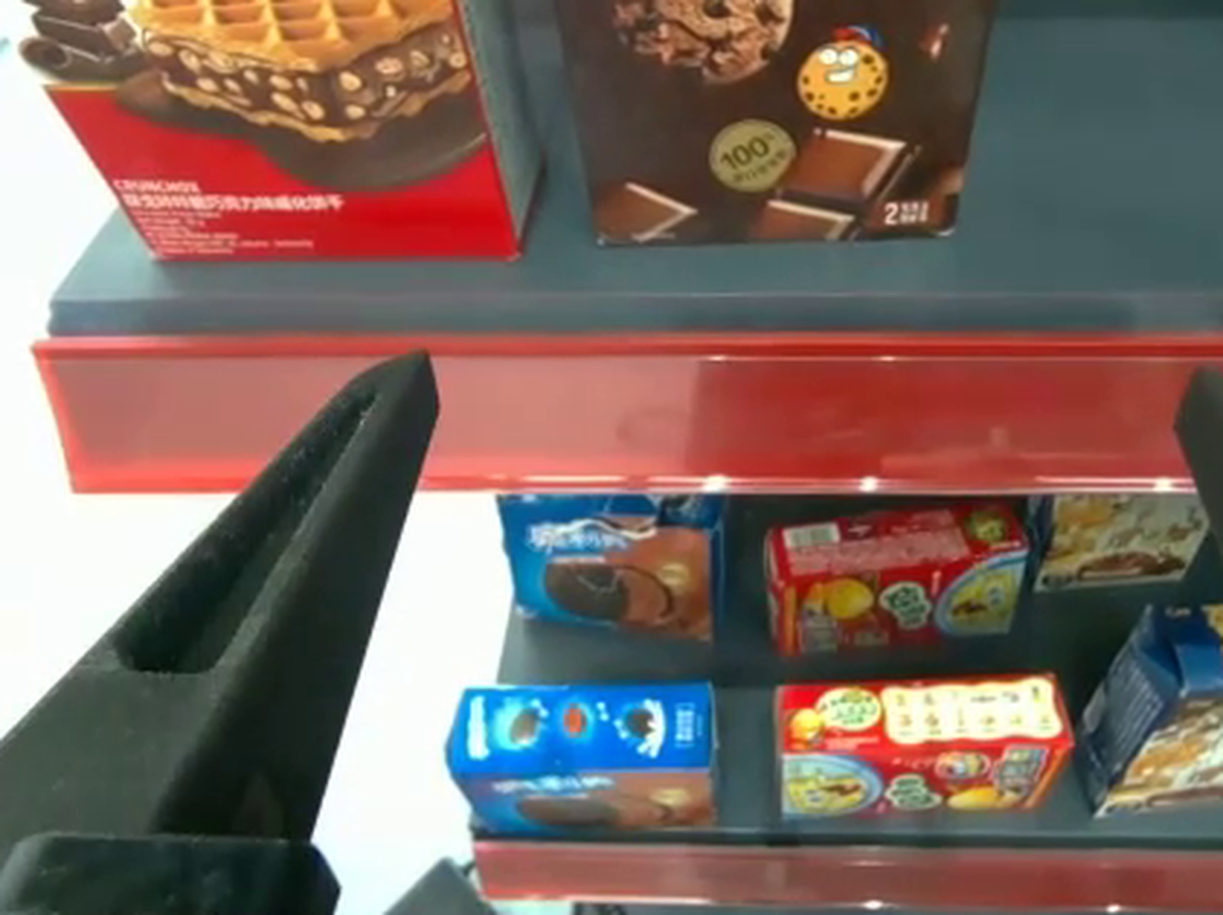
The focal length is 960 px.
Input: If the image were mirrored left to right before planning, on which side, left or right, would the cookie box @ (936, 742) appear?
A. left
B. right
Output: A.
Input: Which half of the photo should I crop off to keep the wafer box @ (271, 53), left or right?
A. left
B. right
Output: B.
